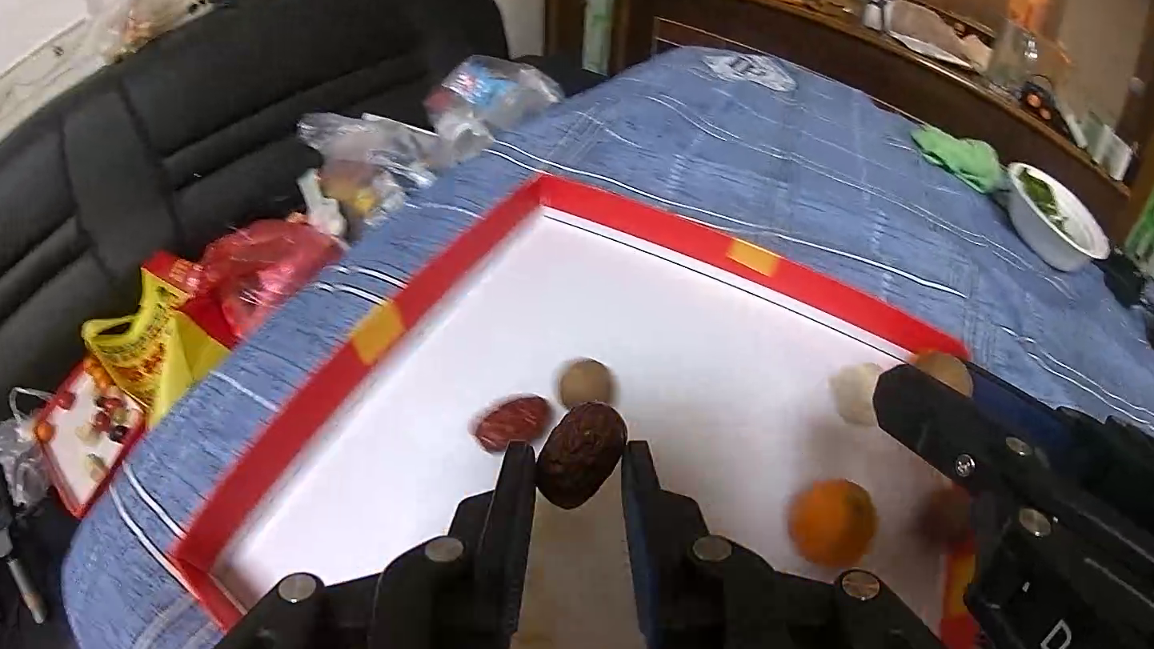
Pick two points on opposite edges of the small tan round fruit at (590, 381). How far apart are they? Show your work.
Actual size: about 2.2 cm
Endpoints: (556, 385), (615, 379)
Apparent size = sqrt((615 - 556)^2 + (385 - 379)^2) = 59 px
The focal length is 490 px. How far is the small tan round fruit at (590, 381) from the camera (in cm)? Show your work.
Depth = focal length * actual size / apparent size = 490 * 2.2 / 59 = 18.3 cm
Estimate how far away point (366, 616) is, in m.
0.067
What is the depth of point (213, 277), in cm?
51.5
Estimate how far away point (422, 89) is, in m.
0.935
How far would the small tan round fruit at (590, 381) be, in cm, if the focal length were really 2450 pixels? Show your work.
Depth = focal length * actual size / apparent size = 2450 * 2.2 / 59 = 91.4 cm
